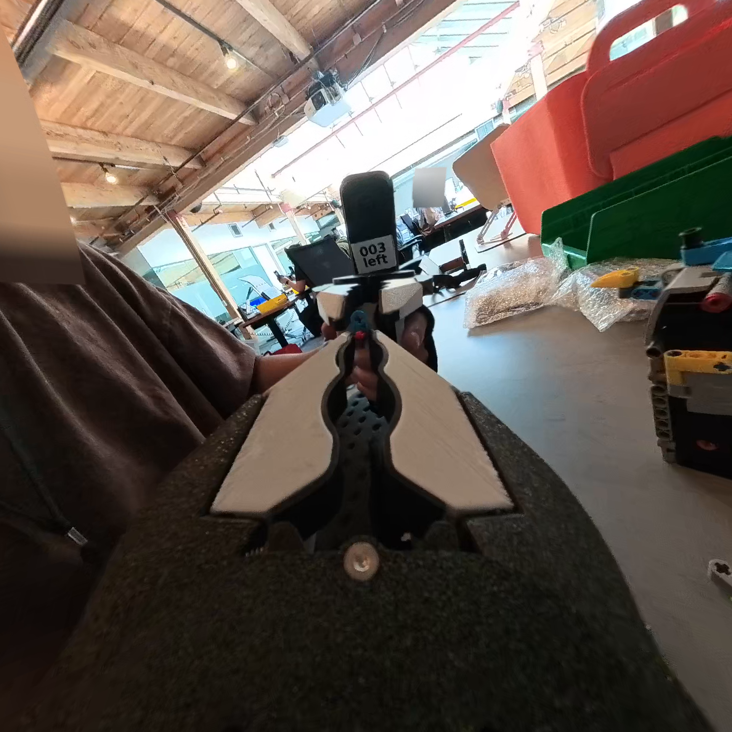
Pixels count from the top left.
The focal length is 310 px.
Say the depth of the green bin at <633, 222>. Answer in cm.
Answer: 37.0 centimetres
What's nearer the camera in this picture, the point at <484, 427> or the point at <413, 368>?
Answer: The point at <484, 427>
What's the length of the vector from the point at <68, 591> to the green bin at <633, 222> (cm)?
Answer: 65.0 centimetres
